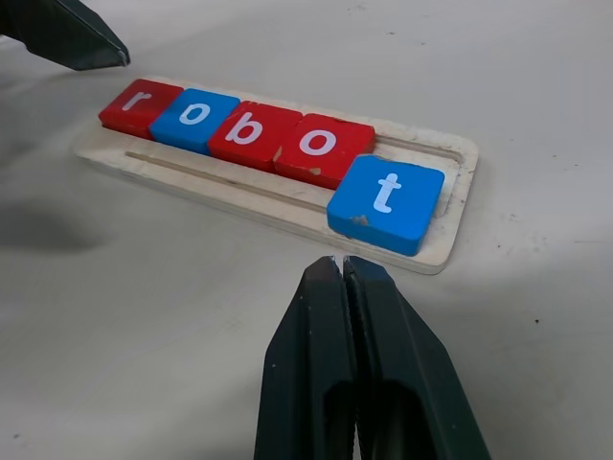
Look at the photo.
Estimate the true distance between the point at (290,330) and the point at (434,359). Answer in cm. 2.6 centimeters
Estimate the true distance between the point at (418,57) and the point at (442,301). Answer in cm. 12.8 centimeters
Estimate the true distance between the point at (221,84) and the point at (233,187). Answer in cm. 7.1 centimeters
In terms of distance from the camera, by what margin does the point at (418,57) exceed the point at (233,187)? Answer in cm. 3.2 centimeters
Depth estimate for the point at (442,301), please. Answer in cm. 11.4 centimeters
From where this photo was taken, how far away is the point at (449,363)? Answer in cm. 6.5 centimeters
Is the point at (290,330) set back farther from the camera than the point at (221,84)? True or false? false
what depth is the point at (434,359) at
Answer in cm. 6.5 centimeters
